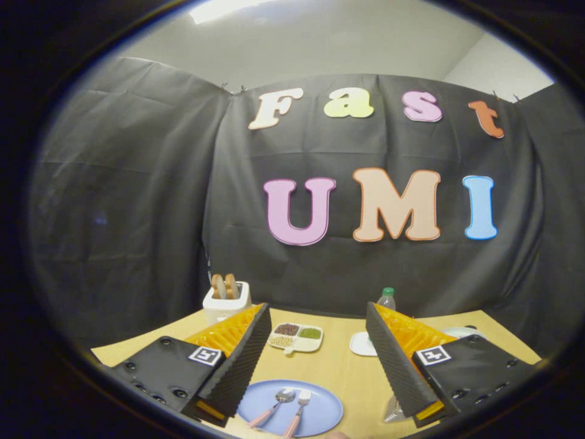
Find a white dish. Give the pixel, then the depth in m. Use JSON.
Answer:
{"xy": [462, 332], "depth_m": 0.339}

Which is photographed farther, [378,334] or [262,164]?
[262,164]

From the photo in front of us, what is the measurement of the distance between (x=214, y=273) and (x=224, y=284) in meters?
0.45

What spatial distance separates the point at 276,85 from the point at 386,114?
0.67 metres

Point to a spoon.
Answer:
(280,400)

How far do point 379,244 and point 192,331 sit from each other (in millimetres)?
751

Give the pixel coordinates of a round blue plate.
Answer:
(323, 413)

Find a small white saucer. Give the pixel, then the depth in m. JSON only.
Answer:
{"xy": [362, 344], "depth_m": 0.437}

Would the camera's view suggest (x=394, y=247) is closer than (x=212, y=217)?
Yes

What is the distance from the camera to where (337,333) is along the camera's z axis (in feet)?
1.72

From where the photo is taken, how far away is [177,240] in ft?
2.81

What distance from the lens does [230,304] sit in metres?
0.46

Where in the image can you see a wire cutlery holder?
(392, 413)

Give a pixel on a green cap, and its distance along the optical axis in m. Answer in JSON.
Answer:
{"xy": [388, 291], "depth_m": 0.439}

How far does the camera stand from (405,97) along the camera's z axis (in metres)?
0.65

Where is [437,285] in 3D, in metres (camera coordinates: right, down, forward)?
(0.534, 0.284, 0.561)

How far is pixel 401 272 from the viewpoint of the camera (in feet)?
2.05

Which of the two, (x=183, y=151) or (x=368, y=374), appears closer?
(x=368, y=374)

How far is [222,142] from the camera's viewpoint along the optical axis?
0.97m

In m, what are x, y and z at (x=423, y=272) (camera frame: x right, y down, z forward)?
(0.473, 0.224, 0.590)

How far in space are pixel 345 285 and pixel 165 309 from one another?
2.895 feet

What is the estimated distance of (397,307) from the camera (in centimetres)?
61.4

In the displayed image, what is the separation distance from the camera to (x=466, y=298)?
496 millimetres
